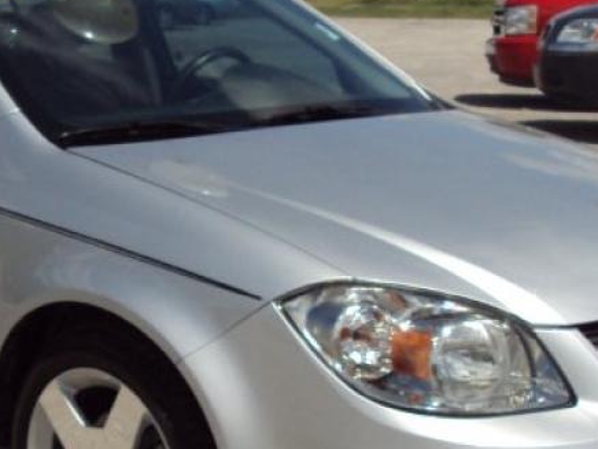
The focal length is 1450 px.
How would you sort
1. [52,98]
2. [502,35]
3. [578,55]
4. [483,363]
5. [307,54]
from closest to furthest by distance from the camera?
1. [483,363]
2. [52,98]
3. [307,54]
4. [578,55]
5. [502,35]

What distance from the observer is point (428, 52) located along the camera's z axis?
24.8m

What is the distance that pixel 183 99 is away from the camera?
157 inches

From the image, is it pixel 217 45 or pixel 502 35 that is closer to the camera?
pixel 217 45

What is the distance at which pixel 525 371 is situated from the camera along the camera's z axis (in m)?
2.98

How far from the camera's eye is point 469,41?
2860cm

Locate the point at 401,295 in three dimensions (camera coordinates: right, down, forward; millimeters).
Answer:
(208, 146, 2987)

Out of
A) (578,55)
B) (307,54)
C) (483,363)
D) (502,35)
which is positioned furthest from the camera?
(502,35)

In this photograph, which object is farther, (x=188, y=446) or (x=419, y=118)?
(x=419, y=118)

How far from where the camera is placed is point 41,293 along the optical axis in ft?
11.1

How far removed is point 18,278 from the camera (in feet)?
11.3

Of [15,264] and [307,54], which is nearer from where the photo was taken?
[15,264]

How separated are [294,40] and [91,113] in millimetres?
1061

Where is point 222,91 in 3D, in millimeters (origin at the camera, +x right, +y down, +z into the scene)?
(-214, -374, 4094)

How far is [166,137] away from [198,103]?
0.30m

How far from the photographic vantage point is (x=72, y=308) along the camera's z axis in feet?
11.1

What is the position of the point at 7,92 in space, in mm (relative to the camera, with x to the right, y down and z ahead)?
(-751, -340, 3717)

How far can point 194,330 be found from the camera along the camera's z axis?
121 inches

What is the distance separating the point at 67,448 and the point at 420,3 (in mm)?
50743

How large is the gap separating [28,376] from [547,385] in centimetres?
128

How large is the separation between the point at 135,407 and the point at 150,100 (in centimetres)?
100

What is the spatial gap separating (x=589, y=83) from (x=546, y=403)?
9.88 m

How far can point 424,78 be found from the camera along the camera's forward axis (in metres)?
19.1
